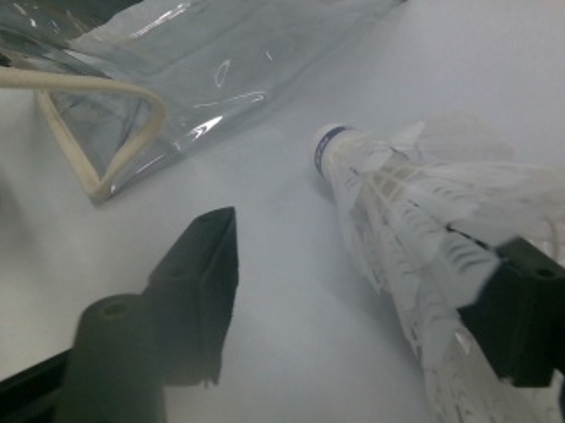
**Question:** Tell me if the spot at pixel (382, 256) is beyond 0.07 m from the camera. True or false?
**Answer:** true

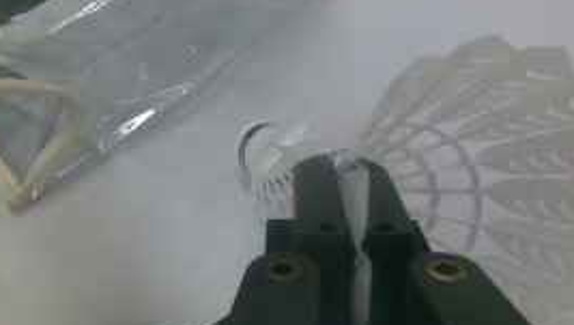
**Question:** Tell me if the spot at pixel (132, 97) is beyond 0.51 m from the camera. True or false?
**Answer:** false

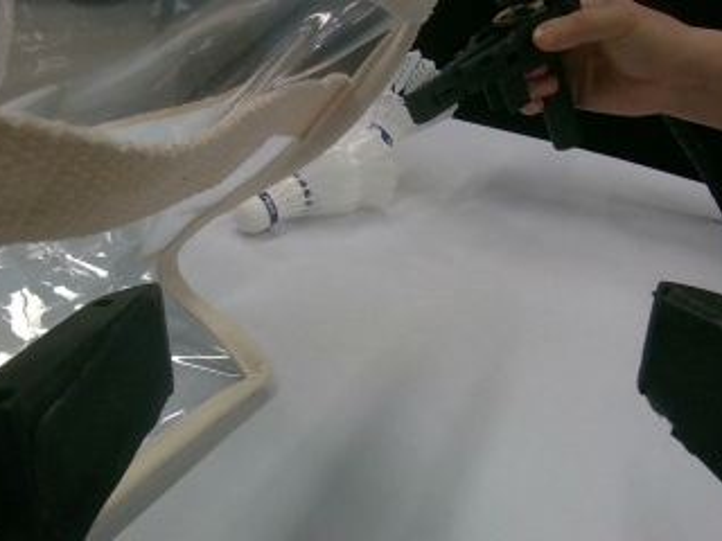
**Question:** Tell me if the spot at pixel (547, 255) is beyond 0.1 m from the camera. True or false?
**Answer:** true

